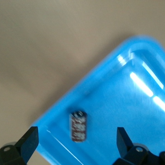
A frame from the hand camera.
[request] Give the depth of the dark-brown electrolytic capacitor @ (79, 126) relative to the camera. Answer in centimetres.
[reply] 21.0
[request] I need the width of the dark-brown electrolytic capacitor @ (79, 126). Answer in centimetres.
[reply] 2.6
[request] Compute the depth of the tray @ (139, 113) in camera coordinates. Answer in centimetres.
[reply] 23.3
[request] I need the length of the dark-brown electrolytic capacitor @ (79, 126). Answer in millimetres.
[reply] 52
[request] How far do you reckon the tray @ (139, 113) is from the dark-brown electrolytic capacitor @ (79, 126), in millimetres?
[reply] 108
